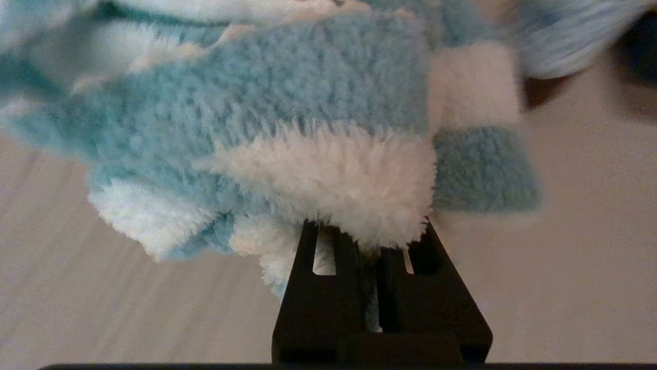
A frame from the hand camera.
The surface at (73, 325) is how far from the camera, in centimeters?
about 16.7 cm
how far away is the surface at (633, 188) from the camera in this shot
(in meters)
about 0.226 m
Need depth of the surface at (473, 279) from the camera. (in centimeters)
about 19.4 cm
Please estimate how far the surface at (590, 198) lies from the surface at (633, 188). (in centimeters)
about 3.5 cm
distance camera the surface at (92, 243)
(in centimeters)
about 18.5 cm
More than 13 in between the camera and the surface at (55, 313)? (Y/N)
N
